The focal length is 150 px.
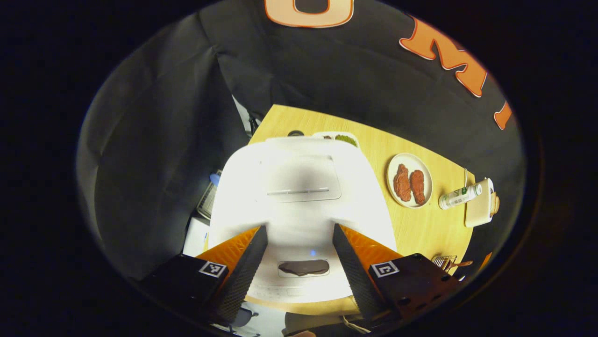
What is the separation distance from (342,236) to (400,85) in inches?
20.13

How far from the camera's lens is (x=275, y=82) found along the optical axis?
0.59m

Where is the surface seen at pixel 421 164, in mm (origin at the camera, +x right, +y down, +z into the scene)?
(429, -22, 392)

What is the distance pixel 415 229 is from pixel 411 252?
0.09m

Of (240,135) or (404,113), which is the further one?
(240,135)

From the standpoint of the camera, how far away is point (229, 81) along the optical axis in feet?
1.91

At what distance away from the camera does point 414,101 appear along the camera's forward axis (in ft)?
1.12

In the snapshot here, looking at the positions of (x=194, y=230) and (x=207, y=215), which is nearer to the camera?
(x=194, y=230)

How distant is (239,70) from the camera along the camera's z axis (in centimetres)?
52.5

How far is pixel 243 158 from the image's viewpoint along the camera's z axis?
232 millimetres

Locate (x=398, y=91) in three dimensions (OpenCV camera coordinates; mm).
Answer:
(330, -296, 346)

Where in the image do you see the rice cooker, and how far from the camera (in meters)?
(299, 196), 0.196 meters

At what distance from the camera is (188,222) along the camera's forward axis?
0.68 meters

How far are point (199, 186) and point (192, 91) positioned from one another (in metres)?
0.60

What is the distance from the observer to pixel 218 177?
873 mm

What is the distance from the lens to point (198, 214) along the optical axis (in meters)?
0.78

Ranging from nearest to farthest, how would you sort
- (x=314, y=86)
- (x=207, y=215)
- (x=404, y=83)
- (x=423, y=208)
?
(x=404, y=83), (x=423, y=208), (x=314, y=86), (x=207, y=215)

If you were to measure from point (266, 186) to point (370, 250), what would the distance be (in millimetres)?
159
